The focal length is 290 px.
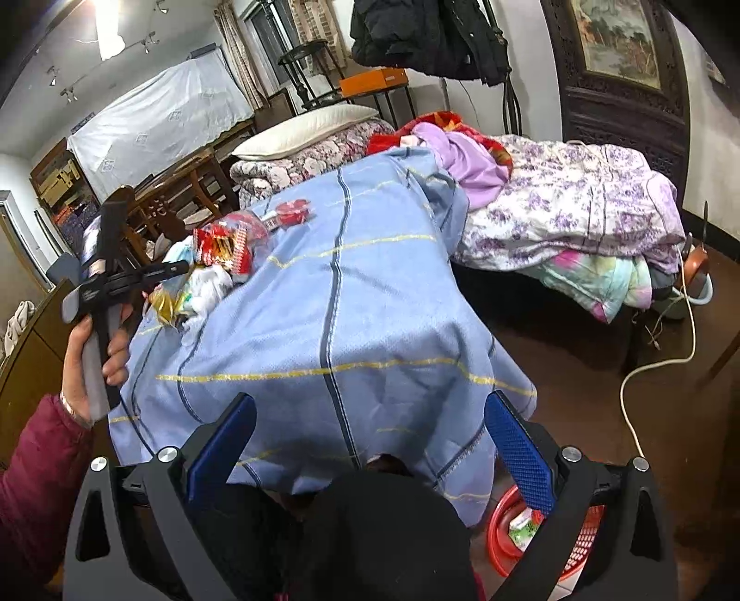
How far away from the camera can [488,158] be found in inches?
25.56

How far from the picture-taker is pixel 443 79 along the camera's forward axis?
995mm

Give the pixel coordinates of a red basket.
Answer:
(574, 555)

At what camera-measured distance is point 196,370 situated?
238 millimetres

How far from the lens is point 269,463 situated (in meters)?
0.31

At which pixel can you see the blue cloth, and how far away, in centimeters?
(352, 315), 23.8 centimeters

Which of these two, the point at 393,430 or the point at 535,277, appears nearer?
the point at 393,430

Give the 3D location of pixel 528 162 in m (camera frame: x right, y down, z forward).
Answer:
(0.522, -0.510, 0.744)

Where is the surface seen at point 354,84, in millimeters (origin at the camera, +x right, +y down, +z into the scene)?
(-100, -1297, 1212)

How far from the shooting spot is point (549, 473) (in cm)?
6.1

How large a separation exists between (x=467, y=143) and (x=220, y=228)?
666 mm

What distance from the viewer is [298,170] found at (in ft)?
3.37

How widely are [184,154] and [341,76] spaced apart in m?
1.98

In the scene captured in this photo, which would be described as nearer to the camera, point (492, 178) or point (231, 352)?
point (231, 352)

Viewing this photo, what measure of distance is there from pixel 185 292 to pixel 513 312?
2.659ft

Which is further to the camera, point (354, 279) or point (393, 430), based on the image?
point (393, 430)

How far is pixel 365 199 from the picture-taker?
387 mm

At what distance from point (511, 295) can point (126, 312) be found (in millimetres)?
928

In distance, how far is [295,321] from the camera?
24.9 cm

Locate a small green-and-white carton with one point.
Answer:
(525, 527)
